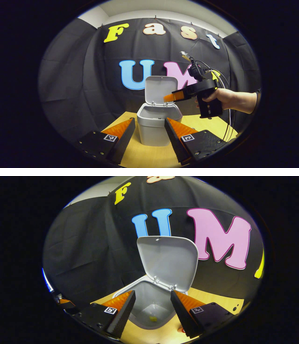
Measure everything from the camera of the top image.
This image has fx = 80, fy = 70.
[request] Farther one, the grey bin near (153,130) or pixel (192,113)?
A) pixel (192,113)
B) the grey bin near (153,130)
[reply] A)
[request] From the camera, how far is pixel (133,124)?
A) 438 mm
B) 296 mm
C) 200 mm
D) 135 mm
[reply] D)
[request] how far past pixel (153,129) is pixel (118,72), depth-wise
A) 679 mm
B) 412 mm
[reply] B)
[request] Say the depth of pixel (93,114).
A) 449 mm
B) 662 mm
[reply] B)
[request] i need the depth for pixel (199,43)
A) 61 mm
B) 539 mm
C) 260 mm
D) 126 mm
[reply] B)
